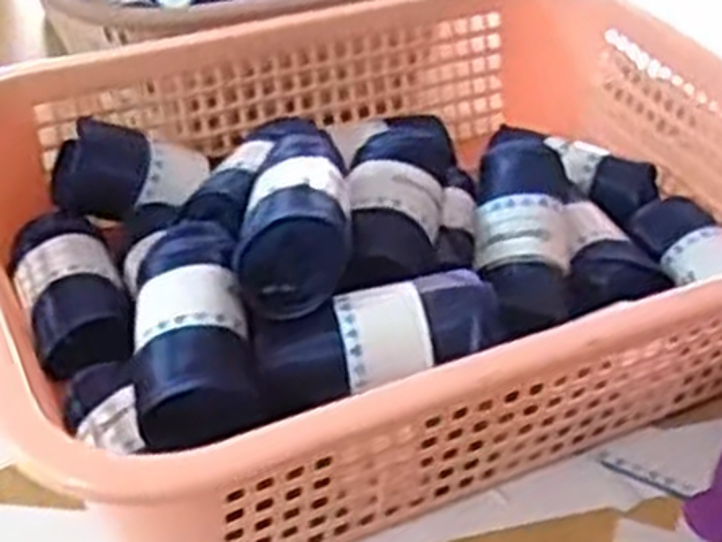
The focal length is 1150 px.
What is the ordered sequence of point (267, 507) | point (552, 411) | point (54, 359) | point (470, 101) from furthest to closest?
1. point (470, 101)
2. point (54, 359)
3. point (552, 411)
4. point (267, 507)

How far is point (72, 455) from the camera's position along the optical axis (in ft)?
1.218

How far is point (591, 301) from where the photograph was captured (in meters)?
0.521

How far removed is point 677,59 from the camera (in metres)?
0.590

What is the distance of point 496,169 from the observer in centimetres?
55.3

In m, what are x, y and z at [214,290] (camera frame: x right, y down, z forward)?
(-0.057, 0.007, 0.450)

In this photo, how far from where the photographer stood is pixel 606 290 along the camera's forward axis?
0.525 meters

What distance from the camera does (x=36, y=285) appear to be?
1.742 ft

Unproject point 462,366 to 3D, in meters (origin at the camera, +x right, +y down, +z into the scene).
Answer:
(0.037, 0.034, 0.417)

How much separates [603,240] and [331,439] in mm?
201

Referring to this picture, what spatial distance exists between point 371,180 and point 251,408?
143mm

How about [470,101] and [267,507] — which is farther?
[470,101]

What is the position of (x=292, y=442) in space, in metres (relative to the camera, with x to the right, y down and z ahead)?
(-0.023, 0.058, 0.397)

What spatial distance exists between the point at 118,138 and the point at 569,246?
0.223 meters

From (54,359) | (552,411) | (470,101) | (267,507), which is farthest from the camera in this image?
(470,101)

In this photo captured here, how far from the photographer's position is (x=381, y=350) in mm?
442

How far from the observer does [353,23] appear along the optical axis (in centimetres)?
62.5

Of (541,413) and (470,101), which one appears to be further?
(470,101)

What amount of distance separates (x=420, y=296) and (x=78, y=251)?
0.610 feet

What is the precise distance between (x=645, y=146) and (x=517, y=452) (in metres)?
0.235

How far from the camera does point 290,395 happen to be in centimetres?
43.8

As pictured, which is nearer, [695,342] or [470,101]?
[695,342]

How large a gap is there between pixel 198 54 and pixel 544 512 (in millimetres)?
289
